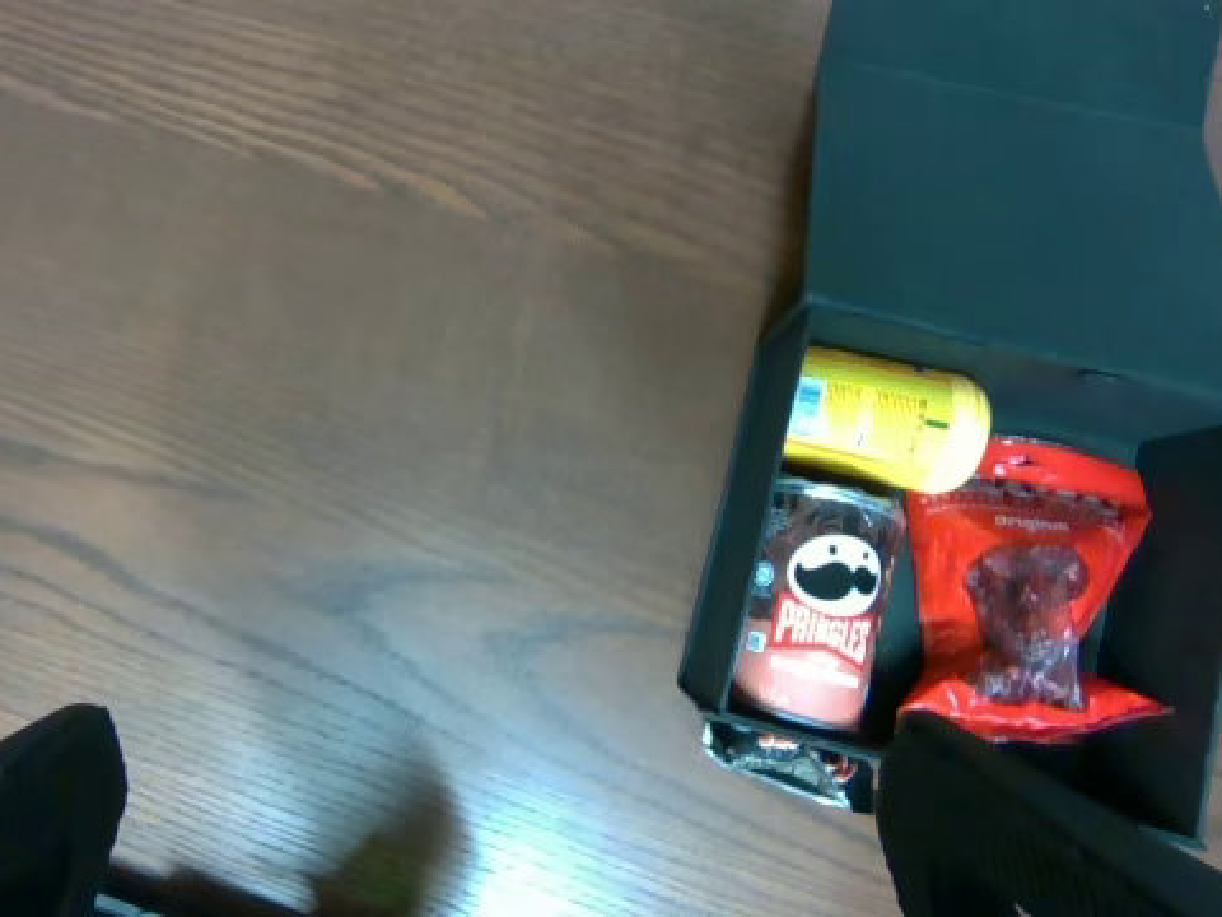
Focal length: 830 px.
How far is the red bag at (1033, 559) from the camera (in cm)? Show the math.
Actual size: about 14.2 cm
Edge pixels: (1033, 441), (1033, 739)
Size in pixels = 739 - 441 = 298 px
Depth = focal length * actual size / size in pixels = 830 * 14.2 / 298 = 39.6 cm
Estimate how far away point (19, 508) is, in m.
0.45
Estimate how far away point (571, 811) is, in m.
0.42
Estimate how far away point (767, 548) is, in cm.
36.9
